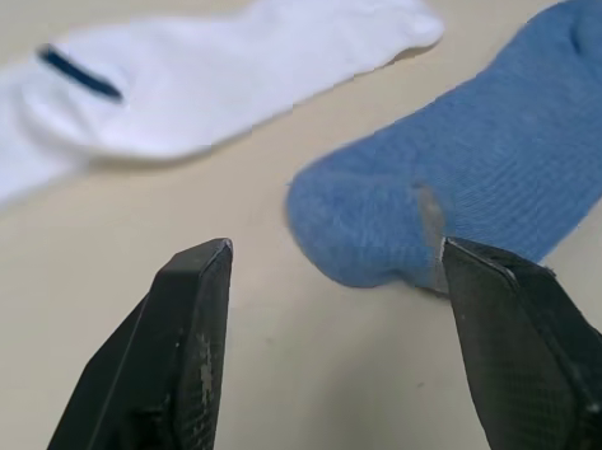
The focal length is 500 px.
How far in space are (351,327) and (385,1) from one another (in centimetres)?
20.4

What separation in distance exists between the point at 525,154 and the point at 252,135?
0.354 feet

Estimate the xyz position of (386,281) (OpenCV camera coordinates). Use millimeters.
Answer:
(27, 18, 161)

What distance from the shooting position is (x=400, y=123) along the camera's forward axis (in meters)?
0.210

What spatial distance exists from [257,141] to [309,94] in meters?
0.039

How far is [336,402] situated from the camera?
0.402ft

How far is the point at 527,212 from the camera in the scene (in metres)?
0.177

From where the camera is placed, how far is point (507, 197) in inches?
7.07

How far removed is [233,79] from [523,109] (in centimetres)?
12.8

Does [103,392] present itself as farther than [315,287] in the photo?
No

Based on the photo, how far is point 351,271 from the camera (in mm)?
162

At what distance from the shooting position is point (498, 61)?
239 mm

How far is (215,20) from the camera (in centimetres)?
25.1

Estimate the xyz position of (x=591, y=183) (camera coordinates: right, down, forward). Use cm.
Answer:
(11.1, -1.6, 19.1)

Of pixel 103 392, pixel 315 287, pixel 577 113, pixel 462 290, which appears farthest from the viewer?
pixel 577 113

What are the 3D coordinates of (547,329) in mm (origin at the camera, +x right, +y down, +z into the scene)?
(32, 13, 65)

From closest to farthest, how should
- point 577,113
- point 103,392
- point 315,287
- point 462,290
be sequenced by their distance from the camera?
1. point 103,392
2. point 462,290
3. point 315,287
4. point 577,113

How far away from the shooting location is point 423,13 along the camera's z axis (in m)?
0.270

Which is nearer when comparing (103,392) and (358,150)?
(103,392)

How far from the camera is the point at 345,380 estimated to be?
13.0 centimetres

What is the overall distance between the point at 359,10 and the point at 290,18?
1.53 inches

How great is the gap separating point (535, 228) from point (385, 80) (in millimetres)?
100

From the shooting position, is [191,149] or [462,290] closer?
[462,290]
